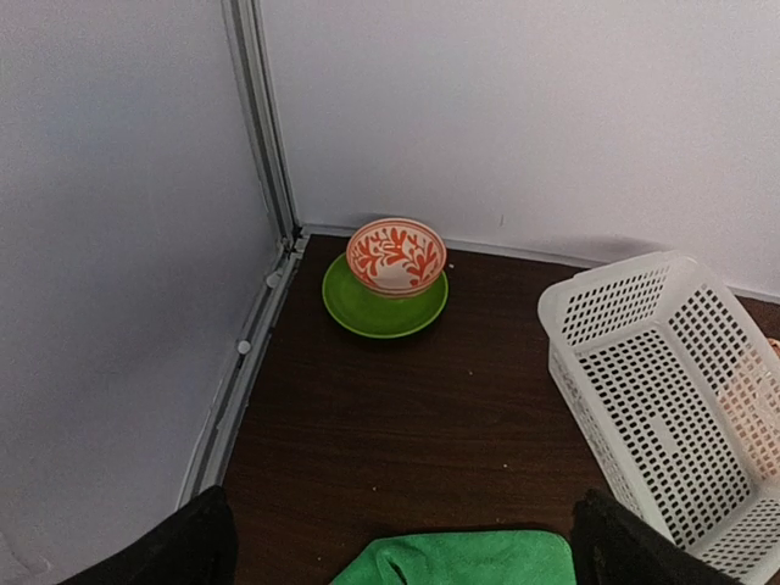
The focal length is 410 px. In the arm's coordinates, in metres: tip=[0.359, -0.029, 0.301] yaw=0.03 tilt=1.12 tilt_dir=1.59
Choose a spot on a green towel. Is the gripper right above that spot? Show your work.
Green towel: pixel (505, 557)
Going straight down, the gripper lands at: (395, 568)
Offset right in the image: about 0.098 m
Offset up in the image: about 0.006 m
Image right, in the arm's axes = (cos(yaw), sin(yaw)) = (cos(0.03), sin(0.03)) = (1.000, 0.030)
Image up, in the arm's axes = (-sin(yaw), cos(yaw)) = (-0.030, 1.000)
Move = offset right * image right + offset up * image up = 0.098 * (1.000, 0.030) + 0.006 * (-0.030, 1.000) = (0.098, 0.009) m
Target = tip + move = (0.359, -0.029) + (0.098, 0.009) = (0.457, -0.020) m
Length of the move = sqrt(0.098^2 + 0.009^2) = 0.098 m
Lined up (within 0.02 m)? 0.098 >= 0.02, so no
